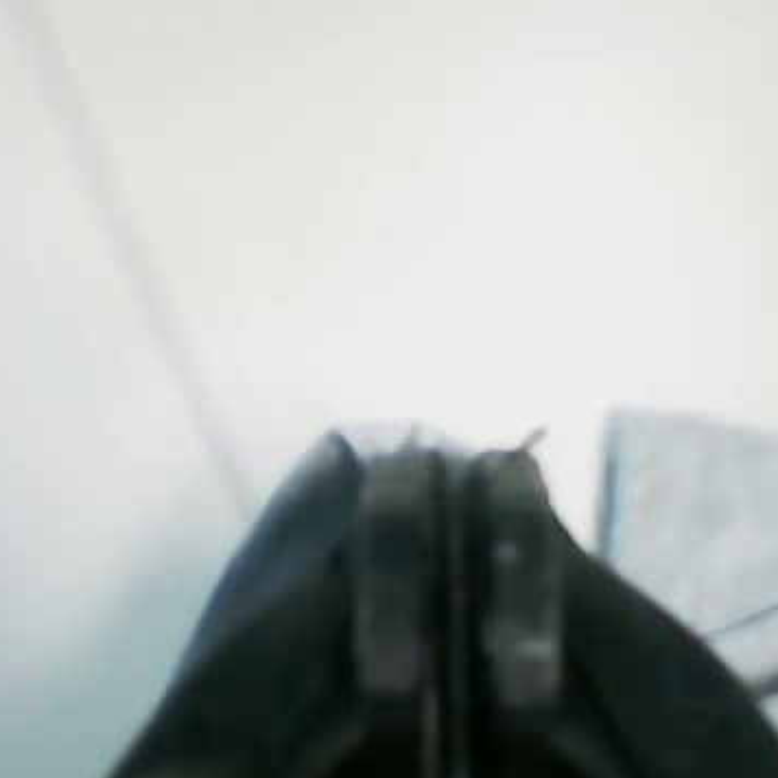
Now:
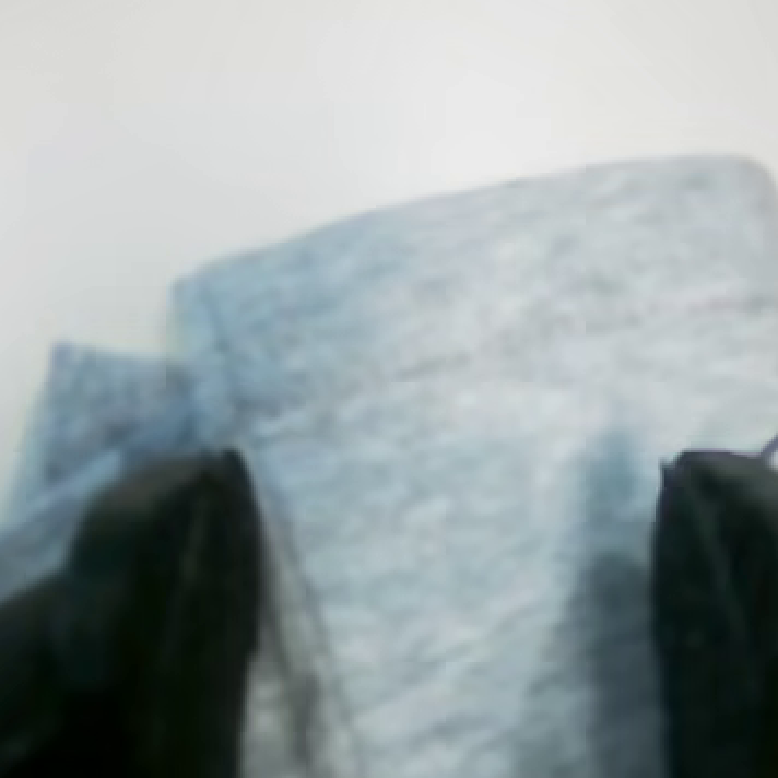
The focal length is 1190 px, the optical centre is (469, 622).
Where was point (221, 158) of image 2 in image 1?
[646, 285]
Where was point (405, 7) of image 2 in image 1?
[736, 187]
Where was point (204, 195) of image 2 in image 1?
[639, 307]
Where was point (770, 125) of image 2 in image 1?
out of view
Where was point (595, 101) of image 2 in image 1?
out of view
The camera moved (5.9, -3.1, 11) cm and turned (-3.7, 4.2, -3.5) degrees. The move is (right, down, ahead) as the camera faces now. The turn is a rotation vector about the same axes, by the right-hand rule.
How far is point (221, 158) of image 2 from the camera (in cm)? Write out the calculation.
Same point in image 1: (646, 285)
Lens distortion: small
With the camera's turn undone = (646, 285) rotated by (3.7, -4.2, 3.5) degrees = (583, 213)
Disparity in x = 583 - 221 = 362 px
Pixels from centre = 583 - 469 = 114 px
Depth = (focal length × move right - pixels from centre × move ahead) / disparity = (1190 × 5.9 - 114 × 11) / 362 = (7021 - 1254) / 362 = 5767 / 362 = 15.9 cm
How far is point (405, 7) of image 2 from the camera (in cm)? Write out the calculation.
Same point in image 1: (736, 187)
Lens distortion: small
With the camera's turn undone = (736, 187) rotated by (3.7, -4.2, 3.5) degrees = (680, 120)
Disparity in x = 680 - 405 = 275 px
Pixels from centre = 680 - 469 = 211 px
Depth = (focal length × move right - pixels from centre × move ahead) / disparity = (1190 × 5.9 - 211 × 11) / 275 = (7021 - 2321) / 275 = 4700 / 275 = 17.1 cm
